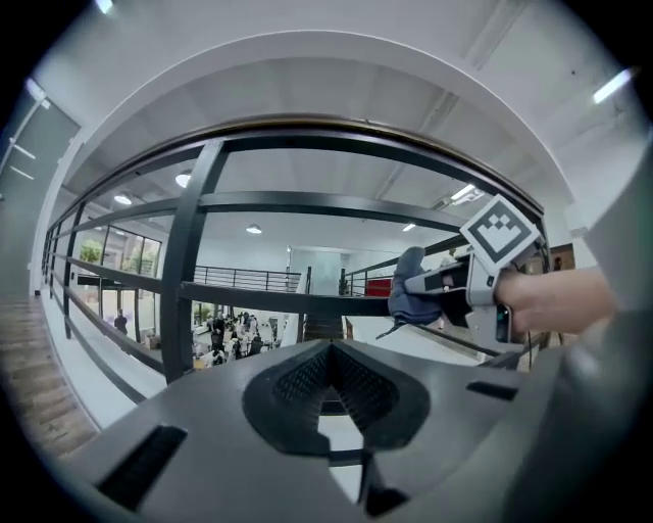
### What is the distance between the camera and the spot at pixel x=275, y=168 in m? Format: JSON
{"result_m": 3.89}

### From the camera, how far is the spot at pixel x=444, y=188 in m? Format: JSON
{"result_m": 3.72}

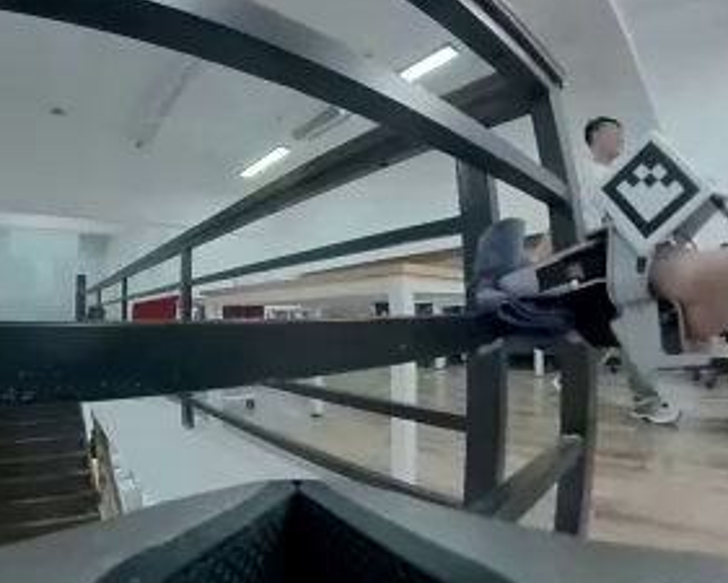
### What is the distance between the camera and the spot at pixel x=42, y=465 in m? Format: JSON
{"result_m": 3.28}

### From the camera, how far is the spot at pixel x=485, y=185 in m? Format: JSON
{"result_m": 0.69}

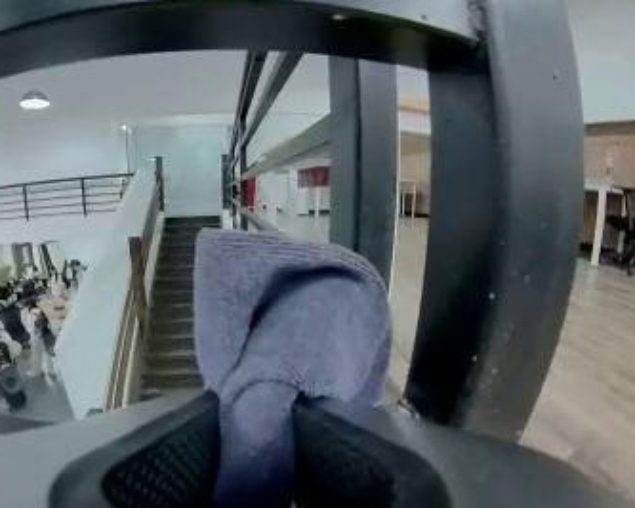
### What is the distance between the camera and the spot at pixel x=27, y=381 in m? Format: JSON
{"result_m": 3.33}

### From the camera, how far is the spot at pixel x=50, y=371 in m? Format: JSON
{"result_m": 3.77}

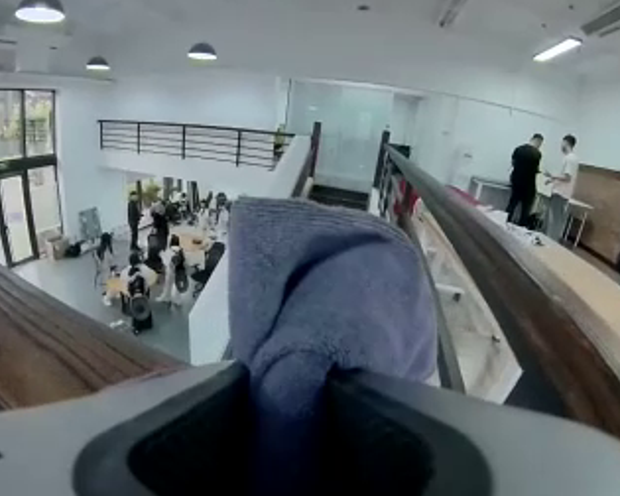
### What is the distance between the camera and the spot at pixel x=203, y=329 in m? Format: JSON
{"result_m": 3.06}

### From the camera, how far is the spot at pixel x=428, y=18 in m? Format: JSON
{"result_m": 4.57}

